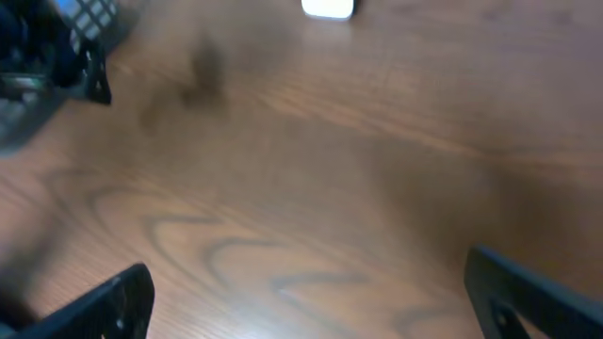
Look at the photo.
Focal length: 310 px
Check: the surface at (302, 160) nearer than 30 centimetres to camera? No
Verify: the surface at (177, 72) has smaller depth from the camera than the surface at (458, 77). No
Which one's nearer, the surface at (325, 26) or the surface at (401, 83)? The surface at (401, 83)
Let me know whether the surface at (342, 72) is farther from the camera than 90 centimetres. No
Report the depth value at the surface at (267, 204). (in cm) Approximately 40 centimetres
